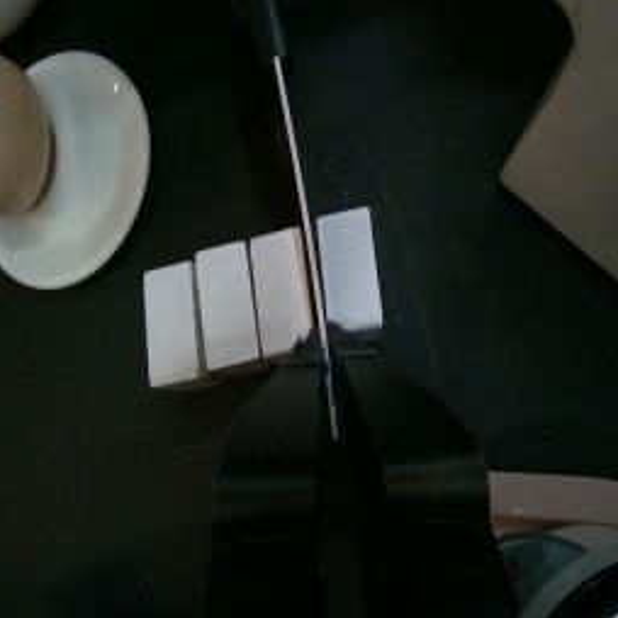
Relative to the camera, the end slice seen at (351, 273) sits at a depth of 16 centimeters.
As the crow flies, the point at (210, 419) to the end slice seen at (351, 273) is 9 centimeters.
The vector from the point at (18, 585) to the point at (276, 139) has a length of 22 centimeters.
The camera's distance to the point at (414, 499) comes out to 7 centimeters.
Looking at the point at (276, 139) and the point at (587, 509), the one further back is the point at (276, 139).
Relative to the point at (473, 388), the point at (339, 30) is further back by 4 centimeters.
